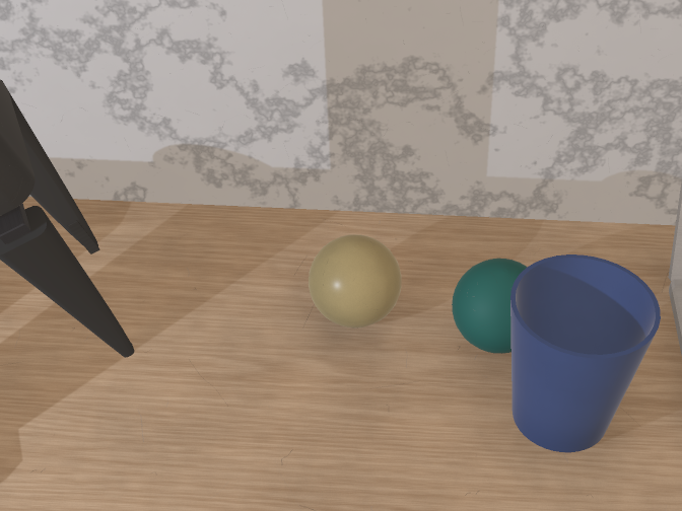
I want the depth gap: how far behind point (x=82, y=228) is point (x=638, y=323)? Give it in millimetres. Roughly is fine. Point (x=638, y=323) sits 166 mm further back.
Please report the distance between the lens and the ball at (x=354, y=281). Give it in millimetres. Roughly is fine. Close to 802 mm.
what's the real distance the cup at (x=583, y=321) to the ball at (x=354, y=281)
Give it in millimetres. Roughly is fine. Looks like 156 mm.
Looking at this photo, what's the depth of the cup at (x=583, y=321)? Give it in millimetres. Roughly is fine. Roughly 778 mm from the viewpoint.
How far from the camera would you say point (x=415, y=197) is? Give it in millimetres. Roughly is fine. I'd say 1131 mm.
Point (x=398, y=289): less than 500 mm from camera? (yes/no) No.
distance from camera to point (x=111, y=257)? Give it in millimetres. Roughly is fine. Approximately 898 mm.
